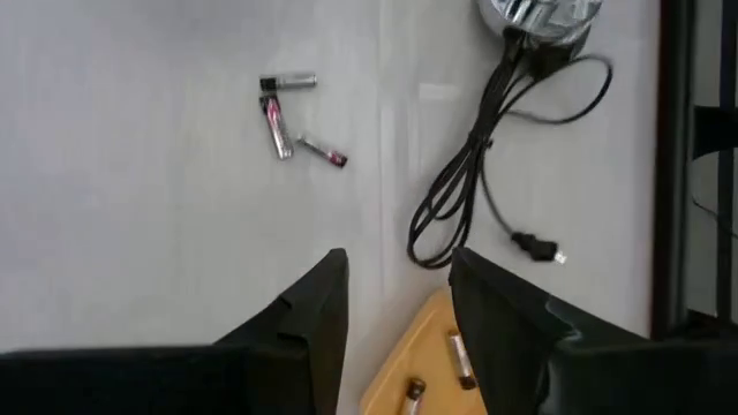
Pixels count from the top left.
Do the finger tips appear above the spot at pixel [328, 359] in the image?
Yes.

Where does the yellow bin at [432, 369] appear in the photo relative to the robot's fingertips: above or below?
The yellow bin at [432, 369] appears below the robot's fingertips in the photo.

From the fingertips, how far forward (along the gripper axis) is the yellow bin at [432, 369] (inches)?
Roughly 5.9in.

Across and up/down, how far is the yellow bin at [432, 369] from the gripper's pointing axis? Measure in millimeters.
It's 43mm right and 179mm down.

